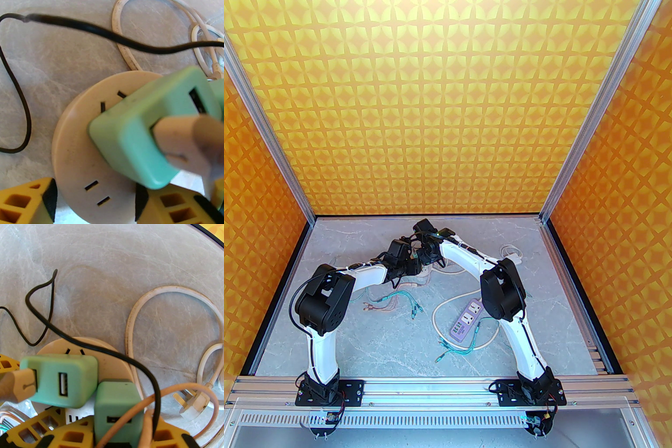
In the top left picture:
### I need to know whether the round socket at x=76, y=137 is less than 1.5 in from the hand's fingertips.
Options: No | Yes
Yes

